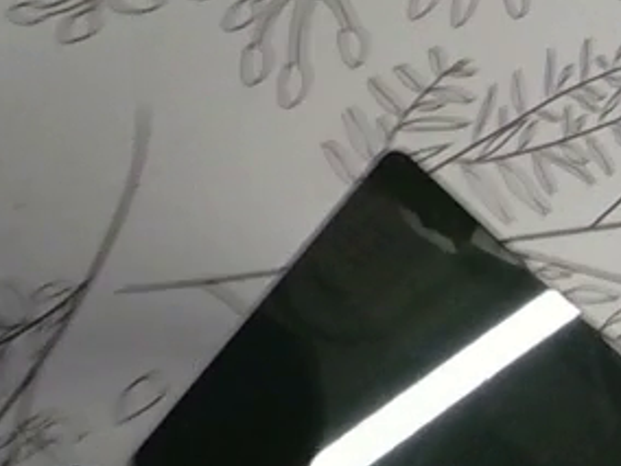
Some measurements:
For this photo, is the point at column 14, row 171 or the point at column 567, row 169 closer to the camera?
point at column 14, row 171
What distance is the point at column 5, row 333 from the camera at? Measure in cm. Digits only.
11.1
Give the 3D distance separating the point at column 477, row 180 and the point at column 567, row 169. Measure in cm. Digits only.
1.3
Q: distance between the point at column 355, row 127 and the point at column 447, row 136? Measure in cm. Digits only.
1.3
